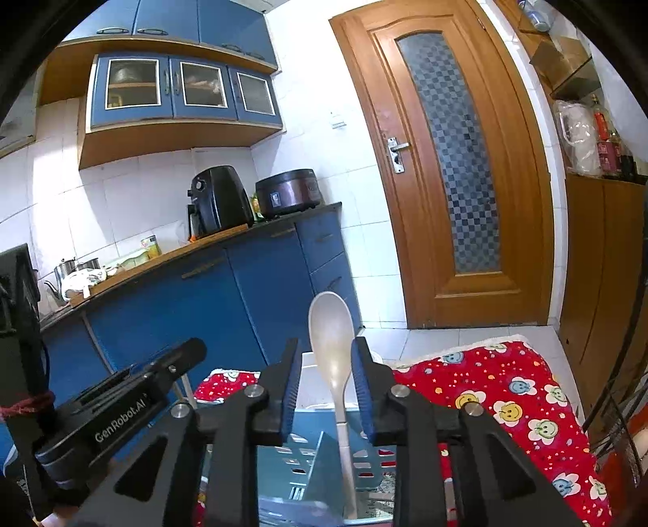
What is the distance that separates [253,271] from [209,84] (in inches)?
36.97

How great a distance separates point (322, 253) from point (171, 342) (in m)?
0.809

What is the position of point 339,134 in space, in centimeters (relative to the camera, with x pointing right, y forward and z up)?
(7.6, 115.6, 78.5)

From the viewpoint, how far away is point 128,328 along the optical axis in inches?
17.45

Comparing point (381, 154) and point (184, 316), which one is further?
point (381, 154)

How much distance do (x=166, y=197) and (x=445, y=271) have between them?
143.8 centimetres

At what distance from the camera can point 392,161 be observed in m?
1.073

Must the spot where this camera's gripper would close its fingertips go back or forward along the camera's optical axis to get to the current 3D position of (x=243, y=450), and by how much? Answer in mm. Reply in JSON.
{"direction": "back", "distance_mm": 77}

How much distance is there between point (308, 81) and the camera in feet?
3.543

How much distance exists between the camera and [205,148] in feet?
3.742

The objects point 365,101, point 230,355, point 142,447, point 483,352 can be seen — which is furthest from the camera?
point 365,101

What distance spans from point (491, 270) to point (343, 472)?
4.139ft

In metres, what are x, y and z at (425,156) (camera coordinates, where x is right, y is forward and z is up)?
(0.470, 0.993, 0.590)

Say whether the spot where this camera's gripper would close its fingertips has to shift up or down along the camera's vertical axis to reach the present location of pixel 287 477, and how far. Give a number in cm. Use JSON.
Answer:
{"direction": "down", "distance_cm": 15.1}

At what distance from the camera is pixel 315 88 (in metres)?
1.087

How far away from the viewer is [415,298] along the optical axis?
130.4 centimetres

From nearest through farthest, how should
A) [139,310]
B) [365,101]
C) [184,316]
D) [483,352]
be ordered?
1. [483,352]
2. [139,310]
3. [184,316]
4. [365,101]

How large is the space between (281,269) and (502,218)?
3.409 feet

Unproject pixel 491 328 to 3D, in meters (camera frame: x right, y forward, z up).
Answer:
(0.921, 1.135, -0.260)

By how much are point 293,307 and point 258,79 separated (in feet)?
4.304

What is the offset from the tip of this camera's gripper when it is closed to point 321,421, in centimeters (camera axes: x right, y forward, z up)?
(-0.3, 1.3, -5.3)

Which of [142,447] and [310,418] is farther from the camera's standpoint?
[310,418]

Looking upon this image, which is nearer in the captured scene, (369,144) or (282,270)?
(282,270)

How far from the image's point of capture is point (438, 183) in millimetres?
1020

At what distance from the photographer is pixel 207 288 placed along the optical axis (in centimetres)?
65.7

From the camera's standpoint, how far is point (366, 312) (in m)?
1.526

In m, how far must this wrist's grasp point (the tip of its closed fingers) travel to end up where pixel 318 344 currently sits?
0.020
